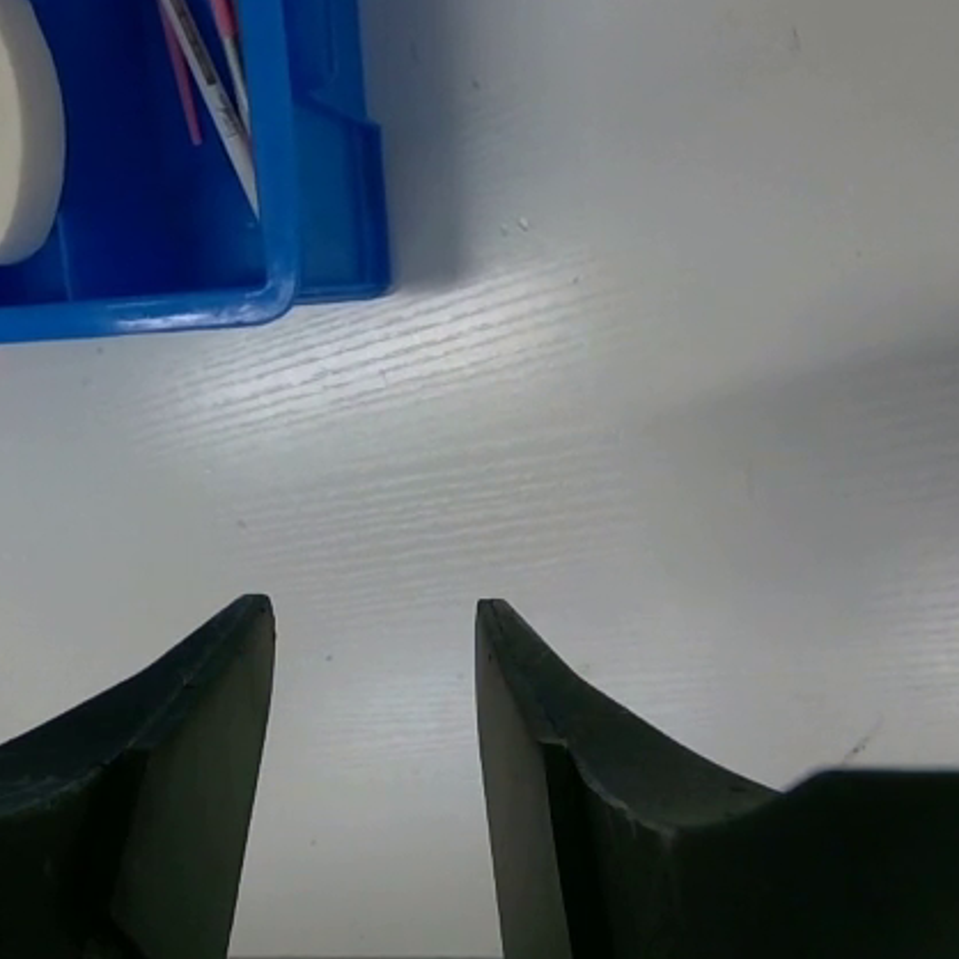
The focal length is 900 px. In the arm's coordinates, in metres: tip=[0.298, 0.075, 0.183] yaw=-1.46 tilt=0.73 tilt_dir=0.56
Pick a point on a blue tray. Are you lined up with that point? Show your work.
Blue tray: at (159, 244)
Spot straight below the gripper: (573, 451)
Error right in the image ≈ -0.143 m
Error up in the image ≈ 0.068 m
Image right, in the arm's axes = (cos(yaw), sin(yaw)) = (cos(-1.46), sin(-1.46)) = (0.111, -0.994)
Image up, in the arm's axes = (-sin(yaw), cos(yaw)) = (0.994, 0.111)
Move = error right × image right + error up × image up = -0.143 × (0.111, -0.994) + 0.068 × (0.994, 0.111) = (0.052, 0.150) m
New position = tip + move = (0.298, 0.075) + (0.052, 0.150) = (0.350, 0.225) m
Distance to move = √(0.052² + 0.150²) = 0.159 m
Lined up (within 0.02 m)? 0.159 ≥ 0.02, so no
